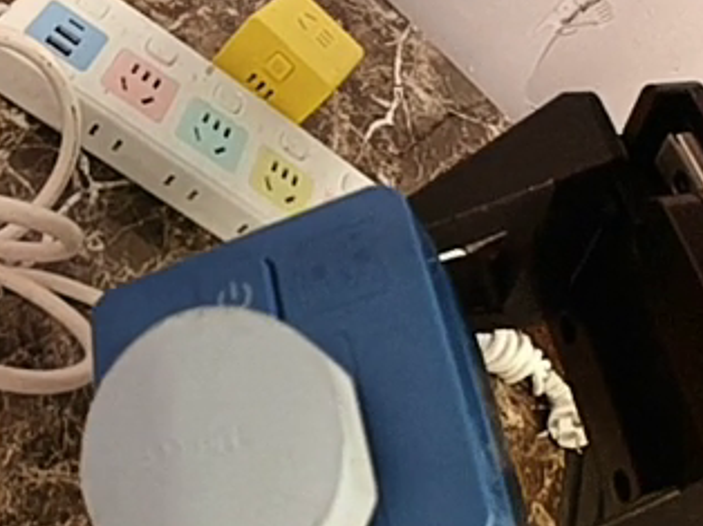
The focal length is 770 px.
In this picture, how far from the camera is the spot at (401, 39)?
Close to 62.4 centimetres.
In this picture, how far from the camera is the spot at (683, 471)?
Close to 14.0 centimetres.
In this picture, how far from the camera is the spot at (115, 34)?
Close to 34.6 centimetres.
